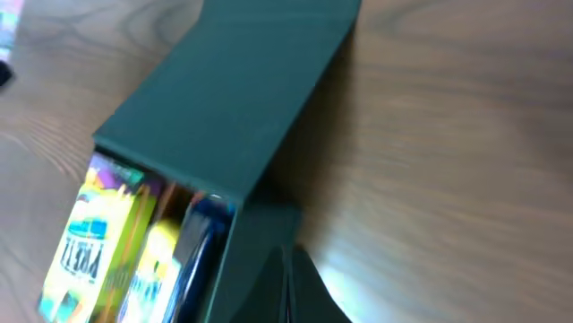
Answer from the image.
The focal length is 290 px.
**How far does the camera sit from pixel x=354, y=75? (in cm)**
23.5 cm

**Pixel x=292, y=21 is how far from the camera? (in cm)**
26.8 cm

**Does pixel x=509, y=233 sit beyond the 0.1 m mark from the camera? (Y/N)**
Y

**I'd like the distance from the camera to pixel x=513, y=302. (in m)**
0.166 m

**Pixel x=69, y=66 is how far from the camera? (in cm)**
51.8 cm

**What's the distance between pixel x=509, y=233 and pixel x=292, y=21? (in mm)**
234 mm

